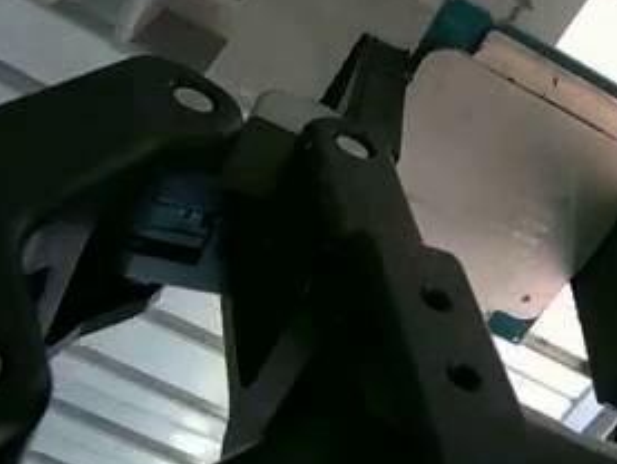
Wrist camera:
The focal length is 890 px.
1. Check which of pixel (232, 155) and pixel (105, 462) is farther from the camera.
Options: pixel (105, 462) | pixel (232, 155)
pixel (105, 462)
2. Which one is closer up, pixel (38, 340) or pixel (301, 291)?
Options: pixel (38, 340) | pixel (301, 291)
pixel (38, 340)
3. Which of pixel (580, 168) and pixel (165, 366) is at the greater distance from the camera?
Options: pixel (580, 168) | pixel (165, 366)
pixel (165, 366)
